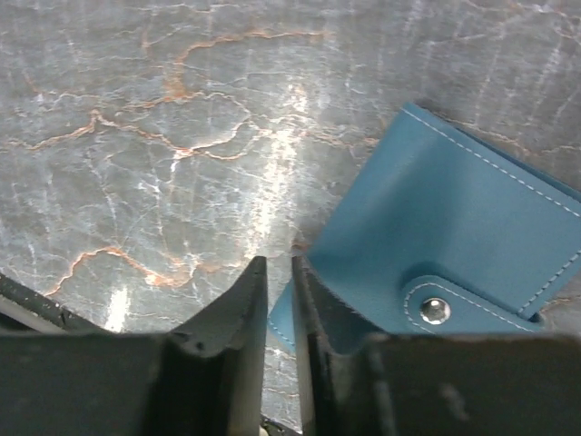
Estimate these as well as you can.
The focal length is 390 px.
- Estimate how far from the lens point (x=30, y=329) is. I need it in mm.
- Roughly 237 millimetres.
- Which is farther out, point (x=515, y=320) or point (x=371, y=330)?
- Point (x=515, y=320).
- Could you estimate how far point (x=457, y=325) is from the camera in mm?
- Roughly 136 millimetres.
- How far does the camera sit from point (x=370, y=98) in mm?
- Roughly 146 millimetres.
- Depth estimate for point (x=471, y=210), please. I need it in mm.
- Roughly 129 millimetres.
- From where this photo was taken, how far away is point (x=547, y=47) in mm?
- Roughly 127 millimetres.
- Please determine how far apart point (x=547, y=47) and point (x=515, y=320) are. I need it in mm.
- Roughly 90 millimetres.
